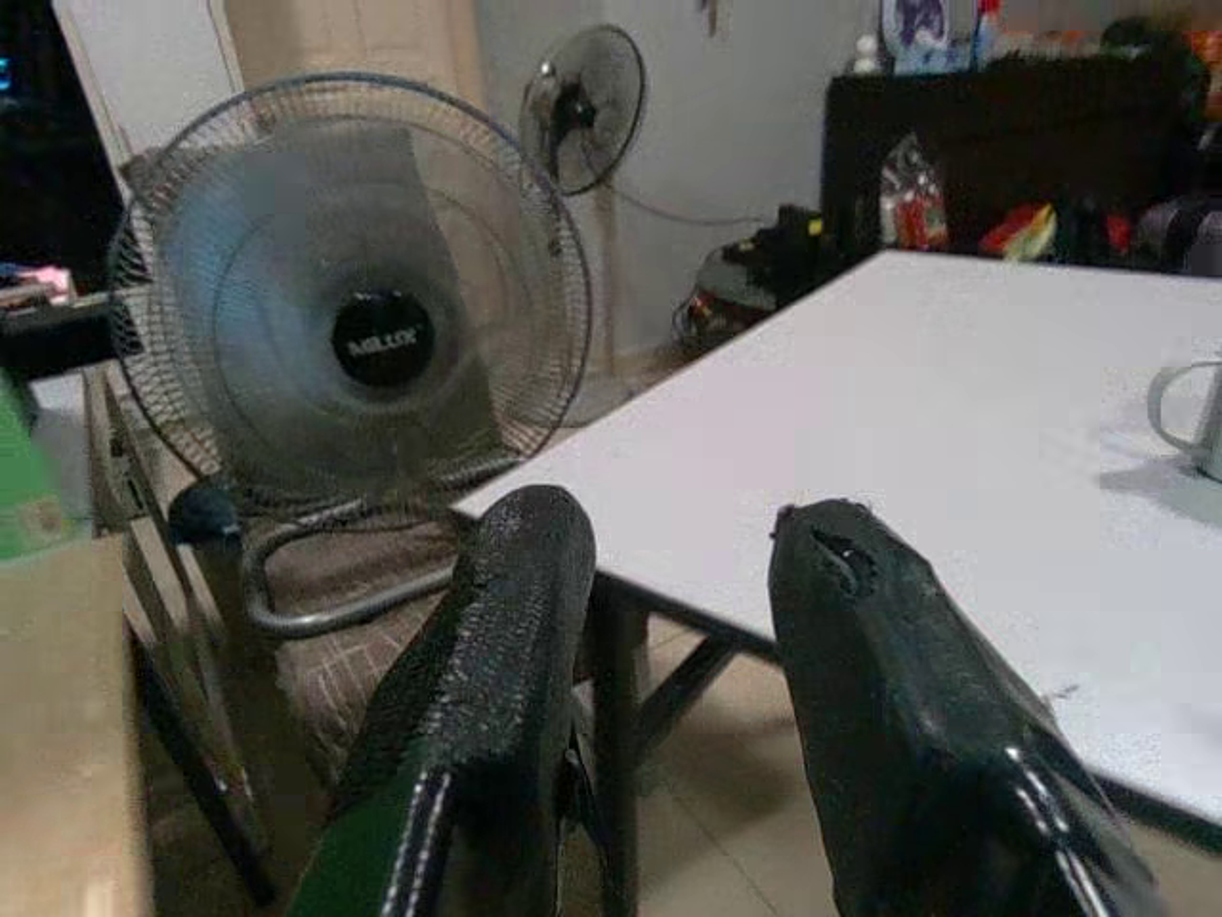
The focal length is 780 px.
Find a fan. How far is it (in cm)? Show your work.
Pixel: (354, 304)
Edge pixels: (149, 419), (543, 174)
Apparent size = √((543 - 149)² + (419 - 174)²) = 464 px
Physical size ≈ 43.7 cm
Depth = focal length × physical size / apparent size = 780 × 43.7 / 464 = 73.5 cm
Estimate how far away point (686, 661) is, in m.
0.63
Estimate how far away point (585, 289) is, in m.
0.83
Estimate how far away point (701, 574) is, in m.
0.38
